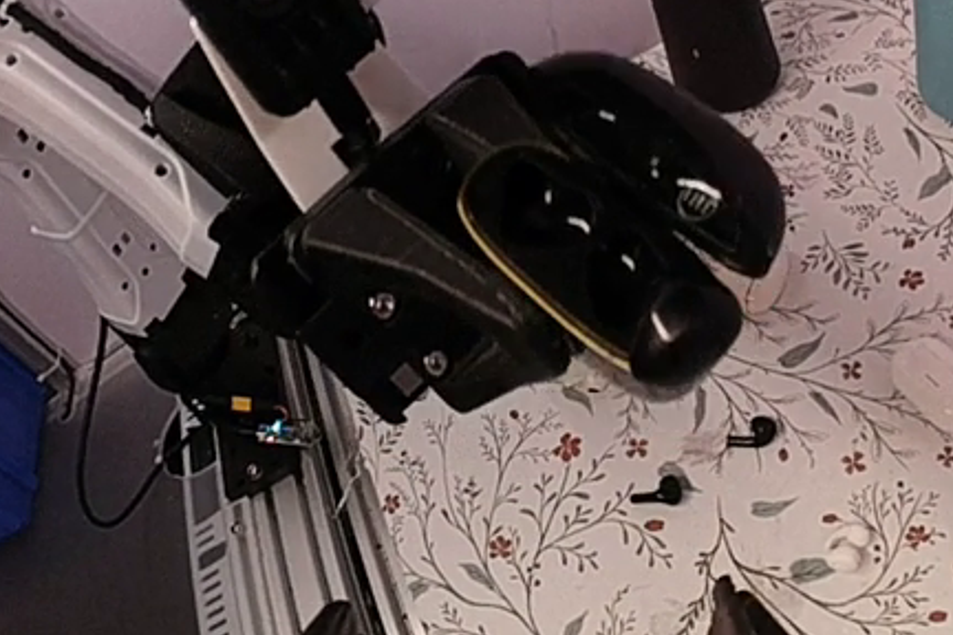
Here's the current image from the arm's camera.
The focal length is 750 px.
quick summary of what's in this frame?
A robot arm with a glossy black open case at its end is over a floral-patterned surface, with two black earbuds lying nearby.
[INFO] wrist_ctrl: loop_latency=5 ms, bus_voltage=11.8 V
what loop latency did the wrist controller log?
The logged loop latency was 5 ms.
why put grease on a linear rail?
It reduces friction and wear so the carriage slides smoothly.
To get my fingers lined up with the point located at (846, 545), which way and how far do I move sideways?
right: 6.6 inches
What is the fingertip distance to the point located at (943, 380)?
14.2 inches
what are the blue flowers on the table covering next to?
The flowers are red, not blue.
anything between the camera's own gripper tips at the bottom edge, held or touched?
Nothing visible, they look empty.
